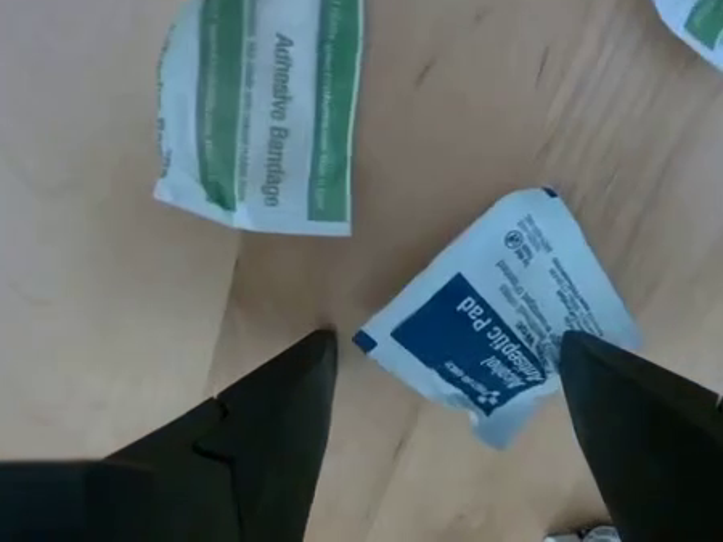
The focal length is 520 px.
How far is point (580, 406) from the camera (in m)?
0.096
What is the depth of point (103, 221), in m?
0.083
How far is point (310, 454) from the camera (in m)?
0.088
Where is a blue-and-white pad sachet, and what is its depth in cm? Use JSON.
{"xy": [497, 317], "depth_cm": 9.5}
